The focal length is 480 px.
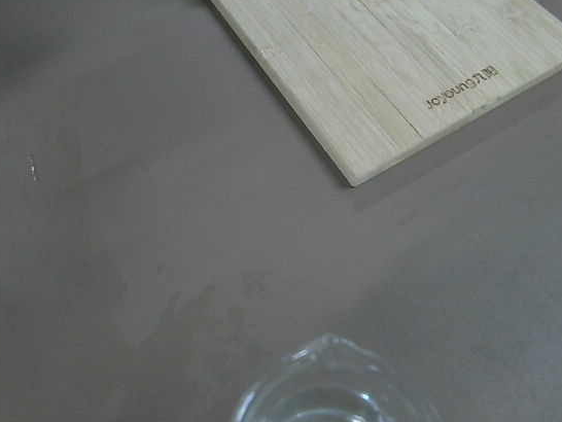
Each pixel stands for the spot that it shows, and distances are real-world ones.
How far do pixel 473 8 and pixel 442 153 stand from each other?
0.486ft

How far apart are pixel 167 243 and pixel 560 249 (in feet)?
0.944

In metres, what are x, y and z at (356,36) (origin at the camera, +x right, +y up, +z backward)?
(0.066, 0.153, -0.414)

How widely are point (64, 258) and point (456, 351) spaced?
288 mm

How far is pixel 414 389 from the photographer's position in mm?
309

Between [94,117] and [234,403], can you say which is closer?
[234,403]

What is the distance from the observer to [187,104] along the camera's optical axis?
414 millimetres

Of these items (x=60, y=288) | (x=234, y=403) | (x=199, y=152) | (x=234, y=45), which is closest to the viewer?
(x=234, y=403)

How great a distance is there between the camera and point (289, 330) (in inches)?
12.92

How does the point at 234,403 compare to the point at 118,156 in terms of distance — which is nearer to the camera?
the point at 234,403

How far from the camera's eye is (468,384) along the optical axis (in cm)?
30.9

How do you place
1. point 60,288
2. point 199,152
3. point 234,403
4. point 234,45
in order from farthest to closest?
point 234,45, point 199,152, point 60,288, point 234,403

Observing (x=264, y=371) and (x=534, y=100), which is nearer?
(x=264, y=371)

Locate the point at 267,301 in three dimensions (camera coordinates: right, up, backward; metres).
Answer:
(-0.010, -0.064, -0.338)

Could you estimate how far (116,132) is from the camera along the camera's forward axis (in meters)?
0.405

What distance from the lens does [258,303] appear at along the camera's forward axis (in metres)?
0.337

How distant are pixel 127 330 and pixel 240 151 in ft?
0.531

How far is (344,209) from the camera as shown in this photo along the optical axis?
0.365m

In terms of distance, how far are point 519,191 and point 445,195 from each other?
5.6cm

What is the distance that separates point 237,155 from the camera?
38.9cm

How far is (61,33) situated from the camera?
0.457 metres

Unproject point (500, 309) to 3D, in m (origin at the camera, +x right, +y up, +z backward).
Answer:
(0.151, -0.067, -0.327)

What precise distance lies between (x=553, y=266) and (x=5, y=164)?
434 mm
